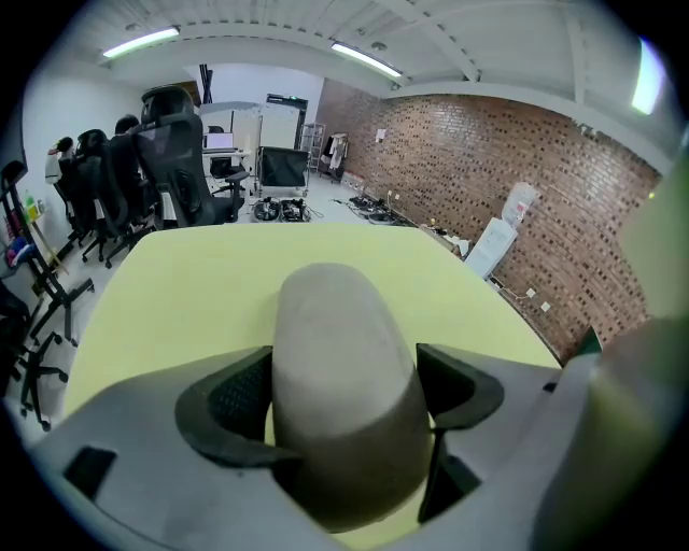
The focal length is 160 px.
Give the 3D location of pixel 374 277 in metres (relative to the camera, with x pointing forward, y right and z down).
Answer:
(0.206, 0.038, 0.010)

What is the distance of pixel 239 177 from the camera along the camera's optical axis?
2.755ft

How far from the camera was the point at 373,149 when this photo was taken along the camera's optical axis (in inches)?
129.62

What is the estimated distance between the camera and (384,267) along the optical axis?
0.229 meters

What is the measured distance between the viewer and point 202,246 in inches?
7.17

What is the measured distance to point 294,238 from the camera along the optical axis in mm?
248

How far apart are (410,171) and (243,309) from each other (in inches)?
131.30

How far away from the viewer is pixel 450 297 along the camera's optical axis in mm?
206

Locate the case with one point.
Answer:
(328, 313)

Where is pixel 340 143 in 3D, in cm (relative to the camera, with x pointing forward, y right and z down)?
(385.5, -9.7, -350.5)

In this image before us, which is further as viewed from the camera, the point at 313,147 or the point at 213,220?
the point at 313,147

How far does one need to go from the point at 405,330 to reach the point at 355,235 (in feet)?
0.644

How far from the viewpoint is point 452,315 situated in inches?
7.01

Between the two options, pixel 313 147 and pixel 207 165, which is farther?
pixel 313 147

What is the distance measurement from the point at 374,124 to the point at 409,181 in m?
1.969

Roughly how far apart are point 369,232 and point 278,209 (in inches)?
72.52

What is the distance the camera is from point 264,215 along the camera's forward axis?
5.555 ft

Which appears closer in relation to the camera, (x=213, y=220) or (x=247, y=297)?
(x=247, y=297)
